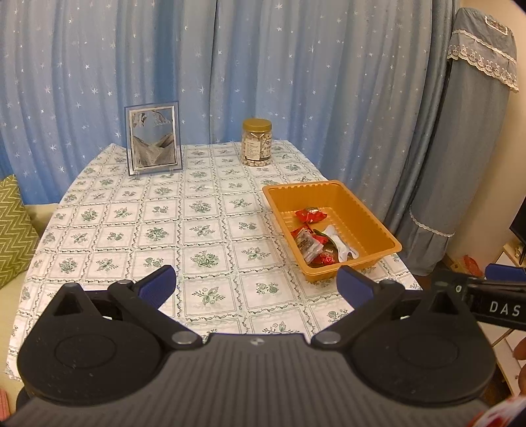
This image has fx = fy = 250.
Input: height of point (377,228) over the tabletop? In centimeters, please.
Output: 5.9 centimeters
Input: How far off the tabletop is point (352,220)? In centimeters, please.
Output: 2.5 centimeters
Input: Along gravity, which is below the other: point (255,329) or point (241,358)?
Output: point (255,329)
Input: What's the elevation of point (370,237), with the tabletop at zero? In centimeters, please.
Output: 3.6 centimeters
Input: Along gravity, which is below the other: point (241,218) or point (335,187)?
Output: point (241,218)
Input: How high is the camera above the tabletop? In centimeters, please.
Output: 34.9 centimeters
